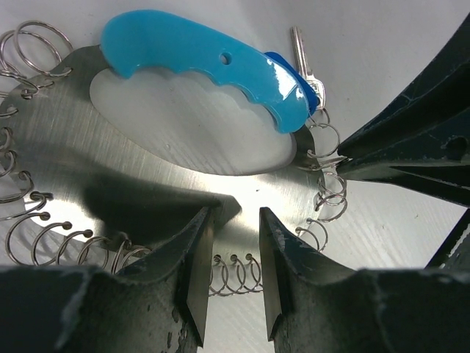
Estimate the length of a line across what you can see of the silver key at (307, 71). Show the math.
Real size ≈ 5.2 cm
Endpoints: (290, 30), (323, 108)
Apparent size = √((323 - 290)² + (108 - 30)²) = 85 px
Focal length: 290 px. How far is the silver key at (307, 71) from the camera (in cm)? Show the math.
Depth = focal length × real size / apparent size = 290 × 5.2 / 85 = 17.7 cm
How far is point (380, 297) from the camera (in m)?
0.03
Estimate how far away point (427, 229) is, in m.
0.24
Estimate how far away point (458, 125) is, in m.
0.09
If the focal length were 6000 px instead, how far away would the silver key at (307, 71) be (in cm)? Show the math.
Depth = focal length × real size / apparent size = 6000 × 5.2 / 85 = 367.1 cm
